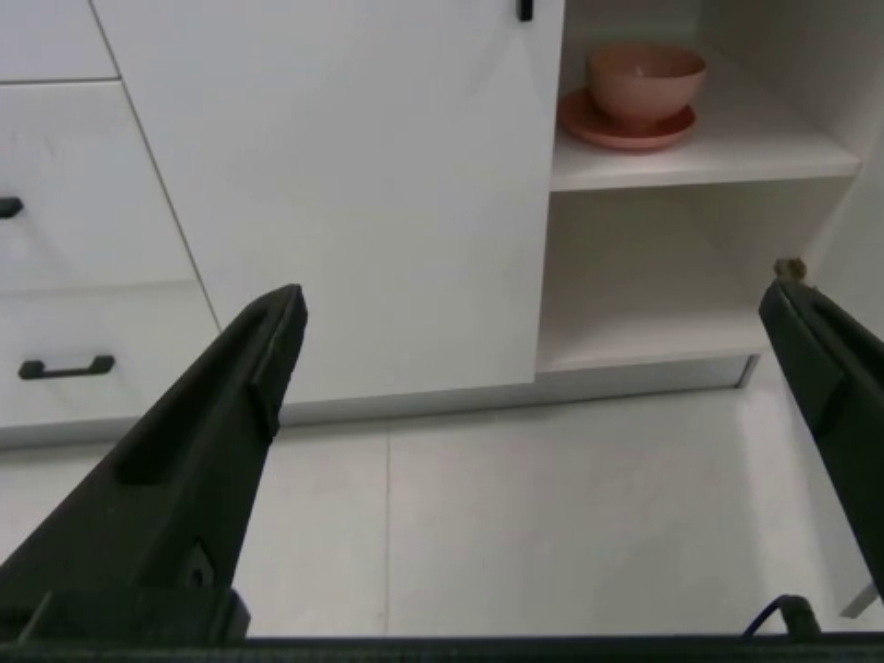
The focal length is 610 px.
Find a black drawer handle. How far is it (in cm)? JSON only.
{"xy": [32, 371], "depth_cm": 68.6}
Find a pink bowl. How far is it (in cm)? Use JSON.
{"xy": [634, 91], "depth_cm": 67.3}
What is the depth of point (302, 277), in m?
0.65
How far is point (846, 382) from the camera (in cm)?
10.2
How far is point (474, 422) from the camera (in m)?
0.88
